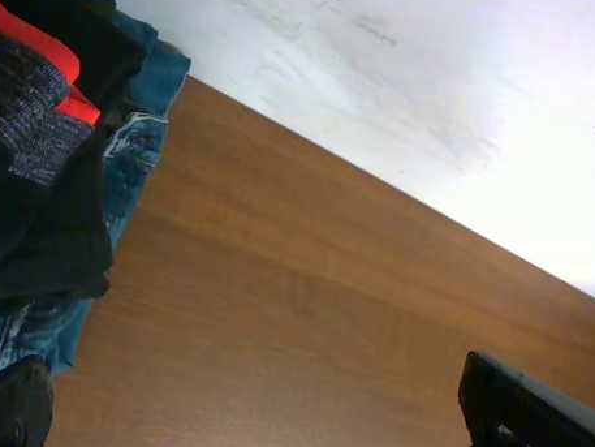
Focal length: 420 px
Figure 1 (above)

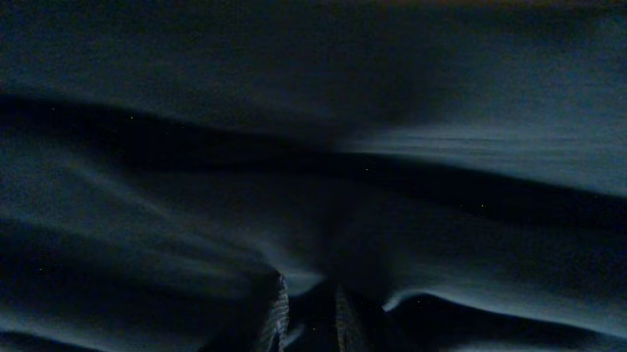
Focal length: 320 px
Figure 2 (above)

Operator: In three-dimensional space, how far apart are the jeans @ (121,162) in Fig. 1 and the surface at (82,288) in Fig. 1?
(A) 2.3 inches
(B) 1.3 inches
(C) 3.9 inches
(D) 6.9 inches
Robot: (C)
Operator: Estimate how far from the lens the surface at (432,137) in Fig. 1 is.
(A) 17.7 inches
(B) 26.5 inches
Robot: (A)
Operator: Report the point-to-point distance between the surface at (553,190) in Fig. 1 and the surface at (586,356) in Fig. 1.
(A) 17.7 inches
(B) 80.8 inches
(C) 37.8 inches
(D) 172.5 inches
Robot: (A)
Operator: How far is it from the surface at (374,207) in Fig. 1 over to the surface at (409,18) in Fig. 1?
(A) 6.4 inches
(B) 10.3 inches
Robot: (B)
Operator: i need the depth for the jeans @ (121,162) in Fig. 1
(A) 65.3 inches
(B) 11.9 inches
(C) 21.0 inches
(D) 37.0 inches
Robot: (B)
